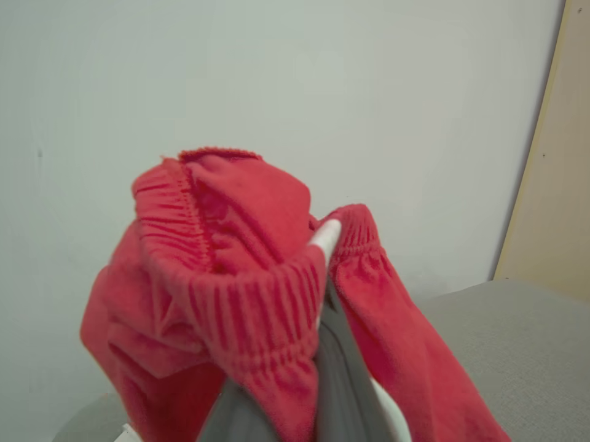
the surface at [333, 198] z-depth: 26.5 inches.
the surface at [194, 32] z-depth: 19.2 inches.
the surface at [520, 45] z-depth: 29.3 inches.
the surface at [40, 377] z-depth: 19.2 inches.
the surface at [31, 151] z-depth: 16.8 inches.
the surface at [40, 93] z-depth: 16.5 inches.
